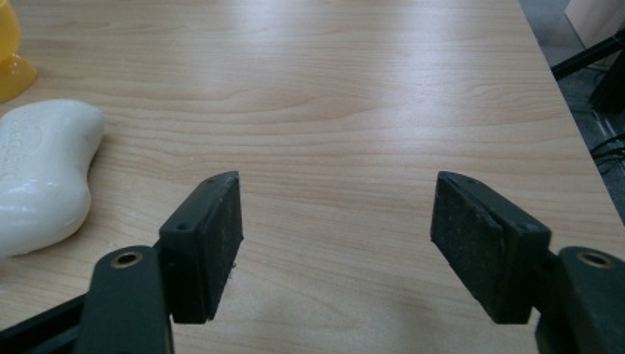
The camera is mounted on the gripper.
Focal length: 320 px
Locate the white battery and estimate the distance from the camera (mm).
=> No white battery visible
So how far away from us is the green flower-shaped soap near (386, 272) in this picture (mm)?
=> No green flower-shaped soap in this image
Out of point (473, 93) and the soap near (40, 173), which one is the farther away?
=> point (473, 93)
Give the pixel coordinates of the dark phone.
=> No dark phone in this image
